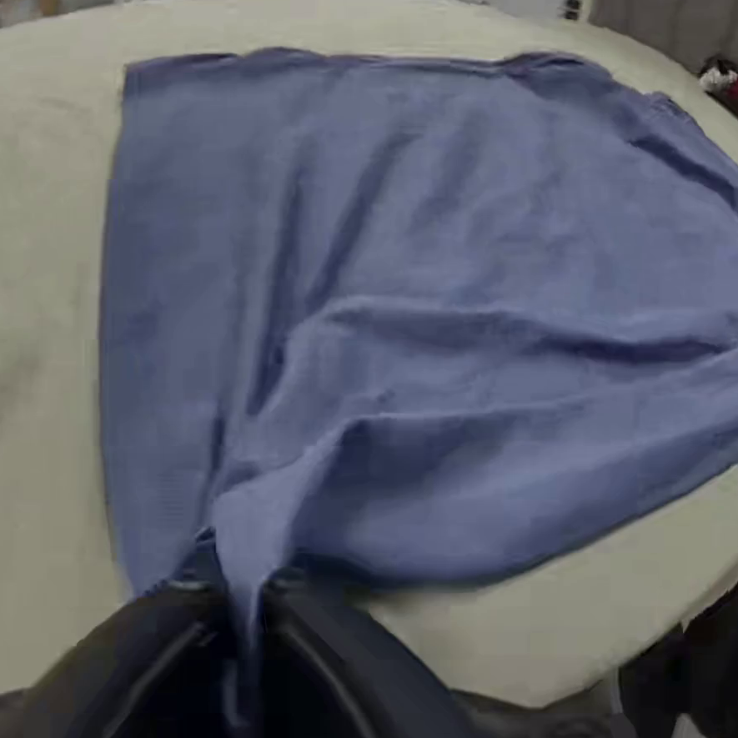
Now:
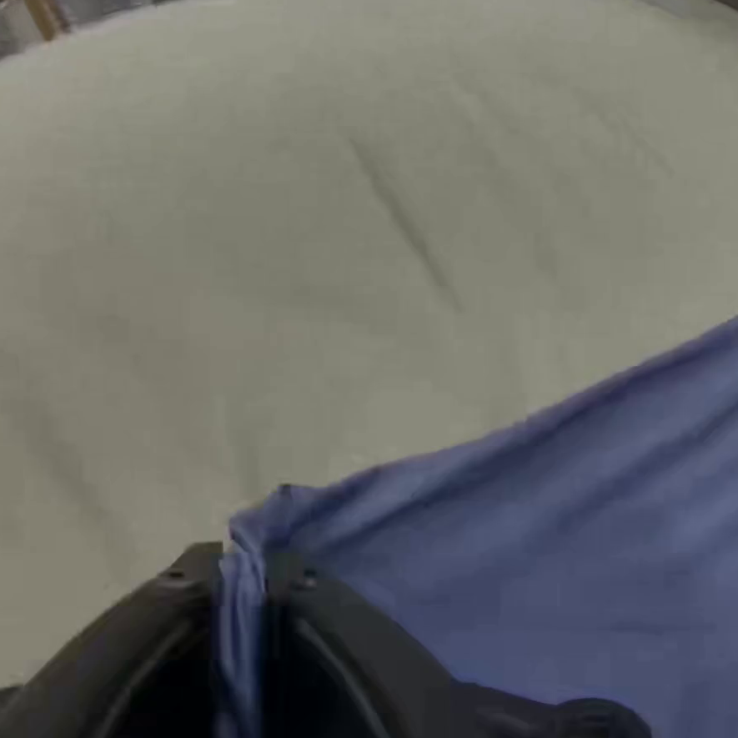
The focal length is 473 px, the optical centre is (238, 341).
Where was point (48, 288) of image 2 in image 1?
[90, 83]
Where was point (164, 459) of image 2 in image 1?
[156, 112]
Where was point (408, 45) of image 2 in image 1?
[329, 18]
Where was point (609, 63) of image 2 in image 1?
[474, 36]
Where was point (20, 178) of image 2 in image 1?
[64, 57]
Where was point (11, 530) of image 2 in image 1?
[63, 138]
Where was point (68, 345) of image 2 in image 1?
[104, 94]
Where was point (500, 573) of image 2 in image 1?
[323, 134]
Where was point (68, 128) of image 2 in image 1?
[96, 41]
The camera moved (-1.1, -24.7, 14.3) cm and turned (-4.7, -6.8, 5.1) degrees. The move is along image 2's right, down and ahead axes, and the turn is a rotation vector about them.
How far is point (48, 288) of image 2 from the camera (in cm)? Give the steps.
Match in image 1: (90, 83)
Lens distortion: too large to triangulate
Depth by eye ~ 26.2 cm
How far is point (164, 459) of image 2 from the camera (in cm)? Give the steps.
Match in image 1: (156, 112)
Lens distortion: too large to triangulate
Depth by eye ~ 18.4 cm
